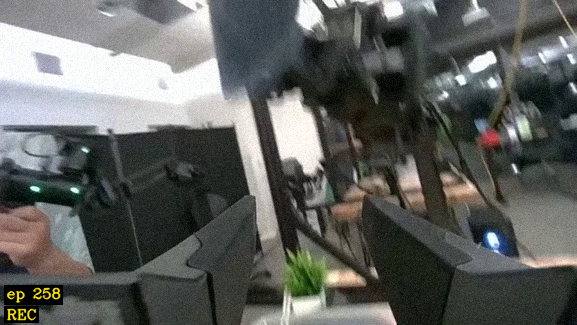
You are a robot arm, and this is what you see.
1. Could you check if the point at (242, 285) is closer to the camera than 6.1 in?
Yes.
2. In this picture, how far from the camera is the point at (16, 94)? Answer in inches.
120.8 in.
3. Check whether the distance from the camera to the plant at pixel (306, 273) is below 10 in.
No.
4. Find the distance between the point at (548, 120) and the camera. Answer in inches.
150.3 in.
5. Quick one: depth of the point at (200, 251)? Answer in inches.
2.6 in.
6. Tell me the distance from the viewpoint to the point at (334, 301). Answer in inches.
24.6 in.
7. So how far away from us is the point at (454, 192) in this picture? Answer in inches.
62.3 in.
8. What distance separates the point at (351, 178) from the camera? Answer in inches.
91.3 in.
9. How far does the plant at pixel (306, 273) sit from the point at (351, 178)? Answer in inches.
68.0 in.
